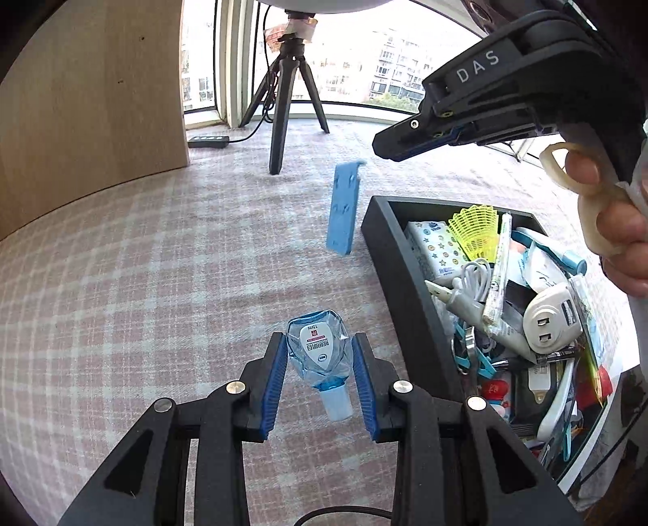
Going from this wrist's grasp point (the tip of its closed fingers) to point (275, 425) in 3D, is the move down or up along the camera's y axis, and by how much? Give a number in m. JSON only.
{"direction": "down", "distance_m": 0.074}

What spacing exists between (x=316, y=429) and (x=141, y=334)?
16.2 cm

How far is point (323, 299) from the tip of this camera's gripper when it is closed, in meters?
0.085

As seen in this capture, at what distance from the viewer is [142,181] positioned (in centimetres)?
26.6

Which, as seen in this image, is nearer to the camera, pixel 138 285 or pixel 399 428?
pixel 399 428

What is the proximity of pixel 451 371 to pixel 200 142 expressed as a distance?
418mm

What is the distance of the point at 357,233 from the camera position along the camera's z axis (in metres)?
0.262

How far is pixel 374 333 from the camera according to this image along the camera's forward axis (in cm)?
20.4

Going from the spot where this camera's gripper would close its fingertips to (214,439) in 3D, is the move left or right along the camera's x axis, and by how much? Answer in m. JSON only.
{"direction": "left", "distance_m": 0.028}

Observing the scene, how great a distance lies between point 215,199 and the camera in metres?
0.261

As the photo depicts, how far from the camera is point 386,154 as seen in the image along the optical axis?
13.9cm

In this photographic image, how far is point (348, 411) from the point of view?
114mm

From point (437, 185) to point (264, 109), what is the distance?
11.21 inches

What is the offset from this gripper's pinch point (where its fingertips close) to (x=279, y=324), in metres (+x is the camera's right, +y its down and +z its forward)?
(-0.033, 0.005, 0.065)

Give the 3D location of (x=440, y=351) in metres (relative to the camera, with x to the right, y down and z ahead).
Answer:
(0.082, 0.053, 0.151)

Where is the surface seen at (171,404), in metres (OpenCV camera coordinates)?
(-0.049, 0.043, 0.063)

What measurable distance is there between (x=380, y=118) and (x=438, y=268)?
0.397m

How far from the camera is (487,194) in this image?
14.89 inches

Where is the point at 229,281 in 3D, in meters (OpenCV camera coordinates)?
(-0.080, 0.006, 0.209)

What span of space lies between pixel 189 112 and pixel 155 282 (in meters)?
0.353

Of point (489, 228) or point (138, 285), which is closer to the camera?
point (138, 285)

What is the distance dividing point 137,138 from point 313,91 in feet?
0.852

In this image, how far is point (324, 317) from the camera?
12.5 centimetres

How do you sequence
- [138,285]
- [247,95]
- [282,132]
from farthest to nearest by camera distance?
[247,95] → [282,132] → [138,285]

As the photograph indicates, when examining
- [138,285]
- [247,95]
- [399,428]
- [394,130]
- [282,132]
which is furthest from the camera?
[247,95]

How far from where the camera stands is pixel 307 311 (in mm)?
206

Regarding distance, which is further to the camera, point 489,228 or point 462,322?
point 489,228
